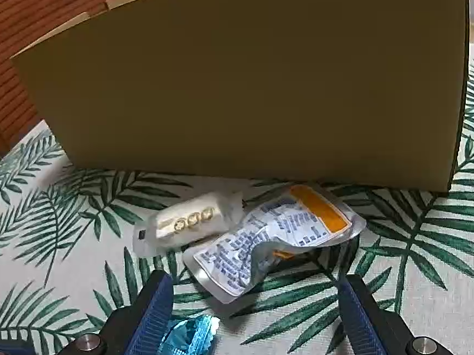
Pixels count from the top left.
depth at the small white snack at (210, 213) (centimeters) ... 17.5
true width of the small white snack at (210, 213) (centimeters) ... 2.3
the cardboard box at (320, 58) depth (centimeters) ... 13.4
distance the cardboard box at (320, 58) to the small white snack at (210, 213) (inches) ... 3.7
